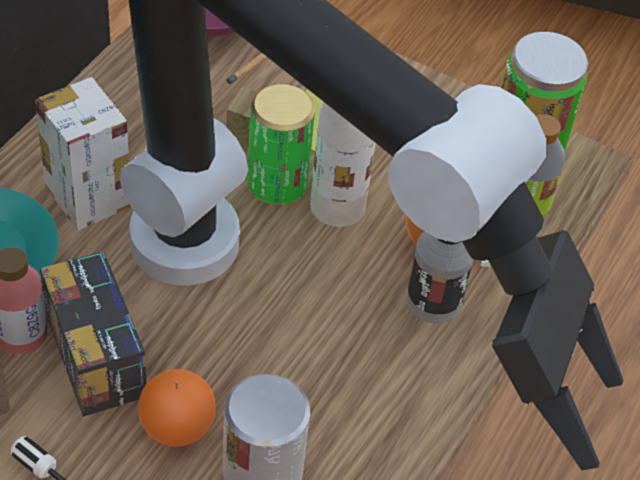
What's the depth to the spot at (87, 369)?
Roughly 1.24 metres.

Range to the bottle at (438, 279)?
Roughly 1.34 metres.

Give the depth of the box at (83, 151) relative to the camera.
Roughly 1.35 metres.

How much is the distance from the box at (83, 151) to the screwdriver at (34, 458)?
Roughly 0.31 metres.

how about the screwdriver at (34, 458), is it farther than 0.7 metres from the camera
Yep.

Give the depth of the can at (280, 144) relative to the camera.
Roughly 1.40 metres.

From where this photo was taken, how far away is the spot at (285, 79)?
Roughly 1.60 metres.

